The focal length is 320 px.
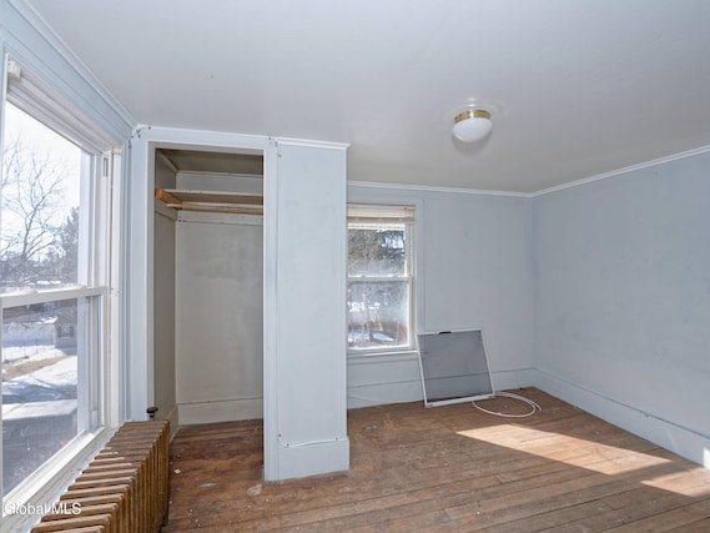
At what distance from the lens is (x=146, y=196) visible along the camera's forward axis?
1.92 metres

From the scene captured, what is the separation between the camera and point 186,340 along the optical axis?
2.86 m

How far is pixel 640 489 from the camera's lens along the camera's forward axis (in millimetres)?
2051

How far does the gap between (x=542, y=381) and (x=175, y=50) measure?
434 centimetres

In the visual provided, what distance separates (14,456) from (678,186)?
4167 mm

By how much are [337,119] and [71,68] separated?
3.94 ft

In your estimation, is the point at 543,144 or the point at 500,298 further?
the point at 500,298

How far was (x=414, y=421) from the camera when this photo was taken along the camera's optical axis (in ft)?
9.79

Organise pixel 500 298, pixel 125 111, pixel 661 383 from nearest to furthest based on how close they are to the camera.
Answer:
pixel 125 111 < pixel 661 383 < pixel 500 298

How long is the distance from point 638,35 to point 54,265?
247 cm

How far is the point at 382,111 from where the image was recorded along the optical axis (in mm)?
1761

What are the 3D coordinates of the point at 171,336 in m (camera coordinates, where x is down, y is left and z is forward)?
(0.60, 1.57, 2.72)

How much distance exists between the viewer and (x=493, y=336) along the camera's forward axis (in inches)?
145

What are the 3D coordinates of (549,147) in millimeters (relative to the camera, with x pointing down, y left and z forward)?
(-863, -1417, 2330)

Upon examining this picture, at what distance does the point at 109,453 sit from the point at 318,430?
1.19 metres

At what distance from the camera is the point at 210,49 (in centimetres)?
125

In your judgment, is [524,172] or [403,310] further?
[403,310]

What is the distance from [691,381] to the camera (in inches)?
94.4

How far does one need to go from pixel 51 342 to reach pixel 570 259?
161 inches

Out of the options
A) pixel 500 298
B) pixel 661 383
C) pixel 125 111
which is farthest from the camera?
pixel 500 298

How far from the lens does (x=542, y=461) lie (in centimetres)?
236

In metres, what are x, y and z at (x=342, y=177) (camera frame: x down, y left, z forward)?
(-0.62, 0.09, 2.23)

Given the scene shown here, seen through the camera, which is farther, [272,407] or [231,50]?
[272,407]
